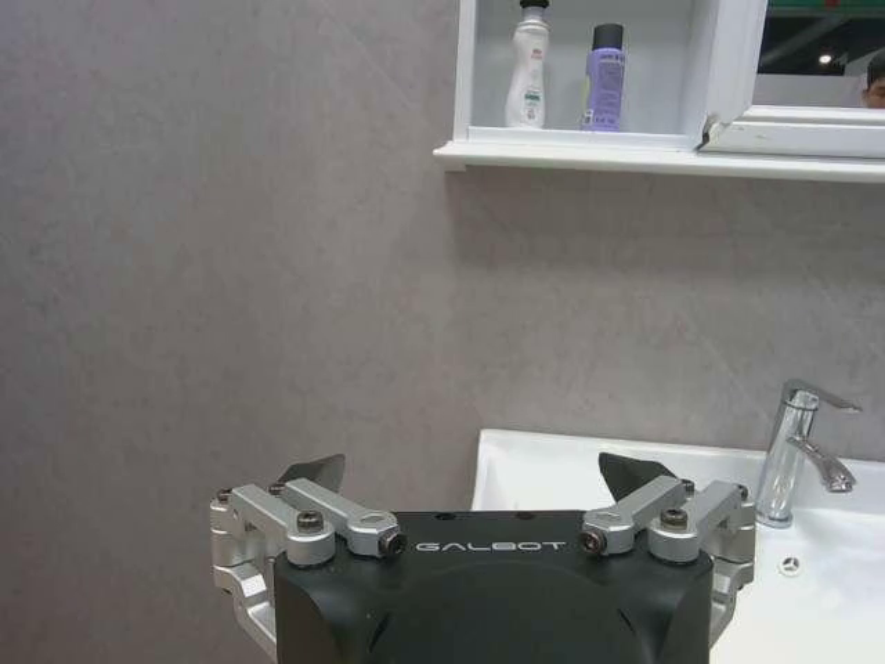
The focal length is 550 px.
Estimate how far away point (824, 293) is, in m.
0.718
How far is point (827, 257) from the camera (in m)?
0.708
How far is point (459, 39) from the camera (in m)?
0.599
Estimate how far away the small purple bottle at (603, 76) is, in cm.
64.7
